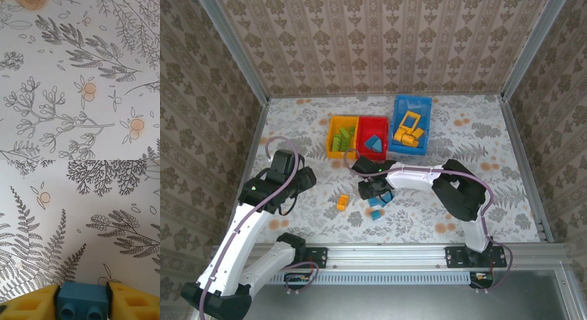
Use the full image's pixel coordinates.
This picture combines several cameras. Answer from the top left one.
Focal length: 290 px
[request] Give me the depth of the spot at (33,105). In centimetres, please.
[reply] Around 28cm.
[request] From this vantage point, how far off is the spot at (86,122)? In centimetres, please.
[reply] Around 28cm.
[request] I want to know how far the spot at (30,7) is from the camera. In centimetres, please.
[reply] Around 29cm.
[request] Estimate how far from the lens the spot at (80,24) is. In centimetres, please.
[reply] Around 29cm.
